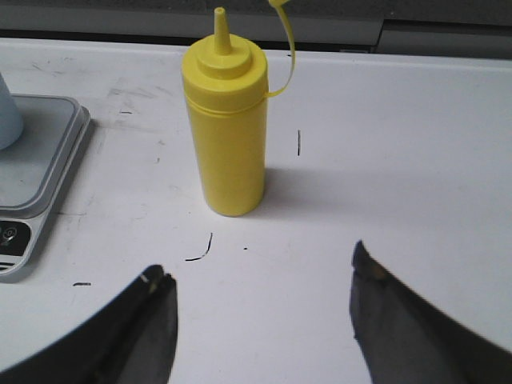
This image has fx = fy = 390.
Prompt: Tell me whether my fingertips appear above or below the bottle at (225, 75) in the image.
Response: In the image, the fingertips are below the bottle at (225, 75).

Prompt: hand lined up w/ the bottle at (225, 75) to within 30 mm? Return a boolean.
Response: False

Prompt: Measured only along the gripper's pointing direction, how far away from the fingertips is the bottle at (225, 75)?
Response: In the pointing direction, the distance still to close between the jaws and the bottle at (225, 75) is 170 mm.

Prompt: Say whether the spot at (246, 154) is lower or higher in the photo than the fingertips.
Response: In the photo, the spot at (246, 154) appears higher than the fingertips.

